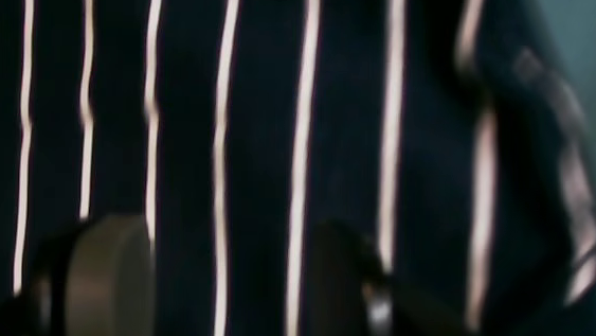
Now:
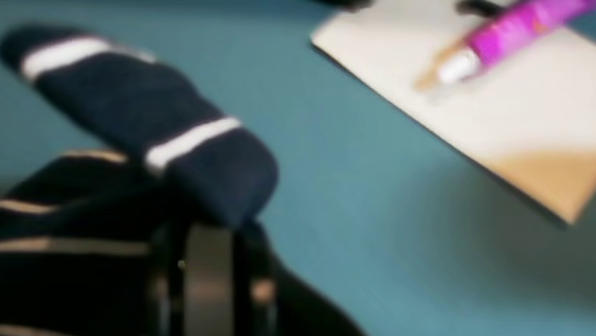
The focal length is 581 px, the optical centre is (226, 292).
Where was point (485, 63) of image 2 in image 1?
out of view
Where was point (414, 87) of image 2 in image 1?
out of view
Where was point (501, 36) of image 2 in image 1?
out of view
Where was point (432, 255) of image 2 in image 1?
out of view
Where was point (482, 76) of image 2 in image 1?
out of view
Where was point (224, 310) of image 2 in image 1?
moved
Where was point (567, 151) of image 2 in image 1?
out of view
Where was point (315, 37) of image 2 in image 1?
out of view
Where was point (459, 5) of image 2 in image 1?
out of view
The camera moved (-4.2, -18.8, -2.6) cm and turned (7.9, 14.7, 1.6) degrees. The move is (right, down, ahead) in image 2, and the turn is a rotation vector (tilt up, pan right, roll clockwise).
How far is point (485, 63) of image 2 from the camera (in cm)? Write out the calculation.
In image 1: out of view, so can't triangulate
Estimated depth ≈ 26.5 cm
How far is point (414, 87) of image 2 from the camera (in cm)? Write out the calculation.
In image 1: out of view, so can't triangulate
Estimated depth ≈ 27.0 cm
